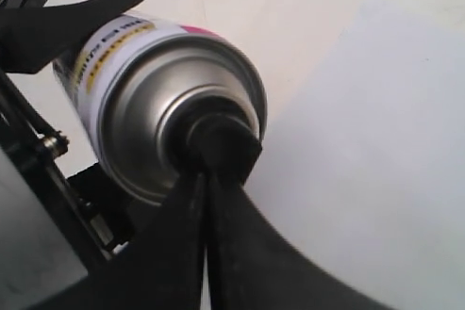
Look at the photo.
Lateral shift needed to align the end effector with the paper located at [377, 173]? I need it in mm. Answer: Right 102 mm.
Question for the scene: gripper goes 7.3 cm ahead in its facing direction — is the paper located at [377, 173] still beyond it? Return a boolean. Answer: True
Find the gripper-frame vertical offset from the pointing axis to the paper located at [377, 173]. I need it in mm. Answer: Down 60 mm.
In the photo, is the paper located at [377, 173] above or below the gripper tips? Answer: Above.
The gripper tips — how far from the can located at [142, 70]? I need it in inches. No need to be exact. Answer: 2 in.
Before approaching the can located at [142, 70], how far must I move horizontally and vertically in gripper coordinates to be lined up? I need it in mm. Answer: Left 19 mm, then up 30 mm.
